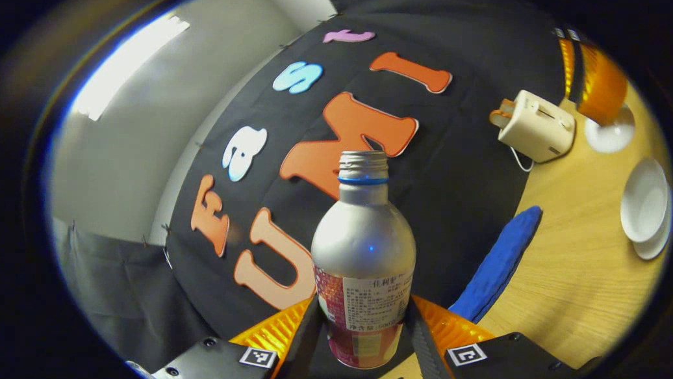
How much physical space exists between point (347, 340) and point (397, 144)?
1.614 ft

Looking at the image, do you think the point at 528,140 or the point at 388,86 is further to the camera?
the point at 388,86

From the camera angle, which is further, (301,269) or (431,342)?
(301,269)

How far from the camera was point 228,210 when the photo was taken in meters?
0.642

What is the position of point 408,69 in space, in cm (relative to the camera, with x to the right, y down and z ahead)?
(23.1, -48.5, 58.0)

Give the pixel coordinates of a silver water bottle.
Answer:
(363, 245)

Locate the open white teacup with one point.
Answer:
(644, 199)

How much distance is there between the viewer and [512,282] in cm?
20.9

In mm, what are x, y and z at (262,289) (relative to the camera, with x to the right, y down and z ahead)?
(-219, 315, 503)

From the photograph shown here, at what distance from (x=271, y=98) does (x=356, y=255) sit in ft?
2.733

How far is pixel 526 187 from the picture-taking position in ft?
1.234

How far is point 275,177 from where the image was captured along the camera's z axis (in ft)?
1.945

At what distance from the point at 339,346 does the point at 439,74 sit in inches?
30.76

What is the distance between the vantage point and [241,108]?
31.45 inches

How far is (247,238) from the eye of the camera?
574mm

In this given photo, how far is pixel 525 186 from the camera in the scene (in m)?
0.383

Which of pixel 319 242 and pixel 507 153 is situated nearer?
pixel 319 242

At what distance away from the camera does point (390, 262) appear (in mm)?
88

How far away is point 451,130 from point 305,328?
0.597 m
